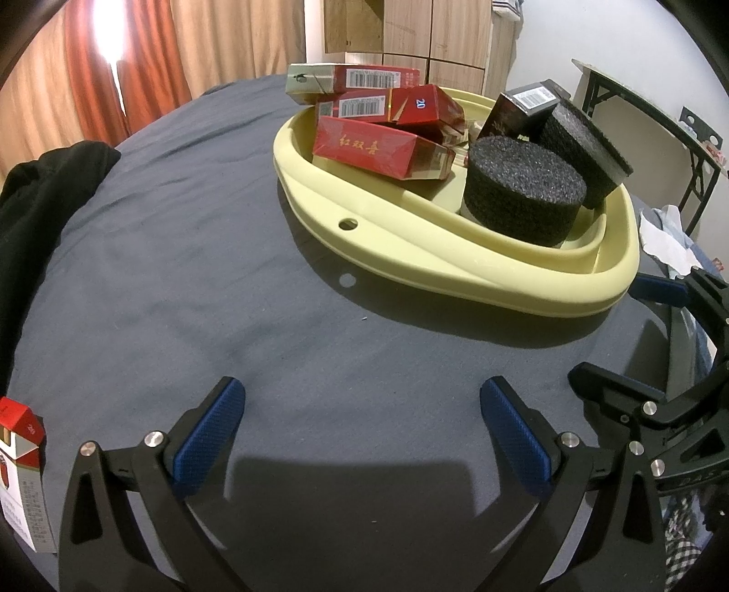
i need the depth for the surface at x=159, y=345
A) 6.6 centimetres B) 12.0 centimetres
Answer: B
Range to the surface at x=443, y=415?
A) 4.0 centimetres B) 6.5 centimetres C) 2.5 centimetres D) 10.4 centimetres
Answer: D
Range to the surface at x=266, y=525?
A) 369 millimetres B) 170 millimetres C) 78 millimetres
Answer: C
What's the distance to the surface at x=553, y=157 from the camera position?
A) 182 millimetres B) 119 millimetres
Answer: B
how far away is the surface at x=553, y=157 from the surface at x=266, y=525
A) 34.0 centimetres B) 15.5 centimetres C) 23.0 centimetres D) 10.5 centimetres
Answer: C
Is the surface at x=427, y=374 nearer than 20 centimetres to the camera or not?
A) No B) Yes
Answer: B
